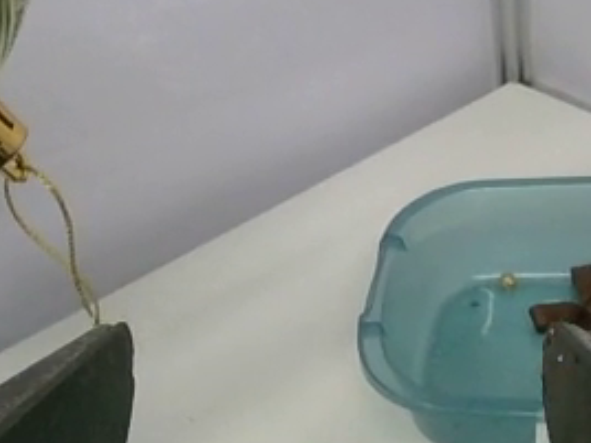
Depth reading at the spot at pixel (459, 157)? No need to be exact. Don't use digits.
ninety centimetres
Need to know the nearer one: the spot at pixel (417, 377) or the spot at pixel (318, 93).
the spot at pixel (417, 377)
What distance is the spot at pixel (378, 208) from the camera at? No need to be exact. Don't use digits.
eighty-five centimetres
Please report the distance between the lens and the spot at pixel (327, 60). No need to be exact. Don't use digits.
ninety centimetres
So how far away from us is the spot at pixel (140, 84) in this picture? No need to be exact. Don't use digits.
eighty-one centimetres
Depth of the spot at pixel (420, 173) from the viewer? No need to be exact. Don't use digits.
eighty-nine centimetres
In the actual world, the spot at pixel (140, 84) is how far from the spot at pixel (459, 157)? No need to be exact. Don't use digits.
thirty-three centimetres
